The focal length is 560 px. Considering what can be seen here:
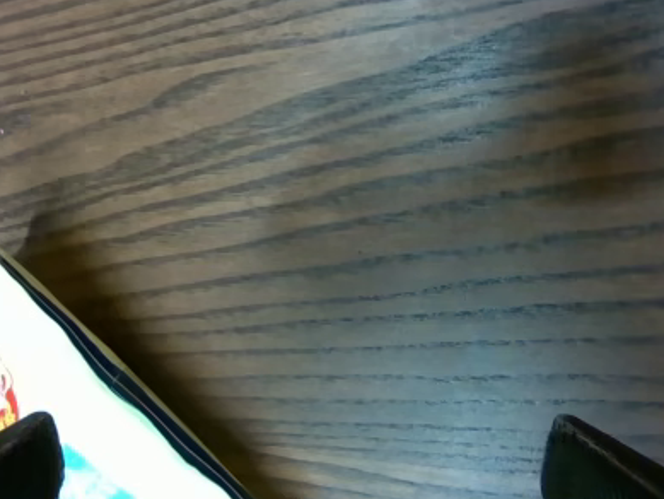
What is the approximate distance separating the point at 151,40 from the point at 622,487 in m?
0.14

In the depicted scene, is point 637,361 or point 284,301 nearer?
point 637,361

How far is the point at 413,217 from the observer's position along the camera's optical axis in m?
0.14

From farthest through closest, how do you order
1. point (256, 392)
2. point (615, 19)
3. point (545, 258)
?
point (256, 392), point (545, 258), point (615, 19)

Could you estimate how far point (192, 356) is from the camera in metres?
0.18

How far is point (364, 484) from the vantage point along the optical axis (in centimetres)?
17.7

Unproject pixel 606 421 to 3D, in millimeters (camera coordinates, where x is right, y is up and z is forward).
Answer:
(70, -44, 146)

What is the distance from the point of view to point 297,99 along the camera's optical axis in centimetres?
14.2

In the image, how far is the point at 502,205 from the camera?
5.33 inches

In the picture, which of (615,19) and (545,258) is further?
(545,258)

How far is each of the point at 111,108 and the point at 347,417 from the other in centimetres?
11.7

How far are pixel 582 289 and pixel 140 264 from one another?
128mm

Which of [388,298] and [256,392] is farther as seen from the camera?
[256,392]

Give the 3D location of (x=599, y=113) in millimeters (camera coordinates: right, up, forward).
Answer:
(58, 29, 123)

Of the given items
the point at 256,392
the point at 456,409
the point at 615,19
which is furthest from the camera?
the point at 256,392

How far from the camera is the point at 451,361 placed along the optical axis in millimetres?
153

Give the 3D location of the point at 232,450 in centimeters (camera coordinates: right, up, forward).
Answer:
(-3.4, -6.9, 19.0)

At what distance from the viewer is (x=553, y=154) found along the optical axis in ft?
0.42

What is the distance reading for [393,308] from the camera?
15.3 cm

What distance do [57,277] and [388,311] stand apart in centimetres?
11.8

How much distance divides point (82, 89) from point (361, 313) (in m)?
0.11

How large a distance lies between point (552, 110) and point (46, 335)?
5.98 inches

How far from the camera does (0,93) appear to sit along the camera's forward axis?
6.70 inches
